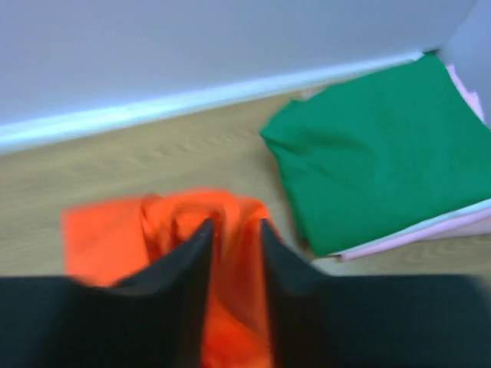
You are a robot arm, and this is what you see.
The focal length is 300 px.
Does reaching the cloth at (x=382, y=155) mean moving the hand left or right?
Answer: Right
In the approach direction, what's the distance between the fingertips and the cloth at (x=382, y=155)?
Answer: About 168 mm
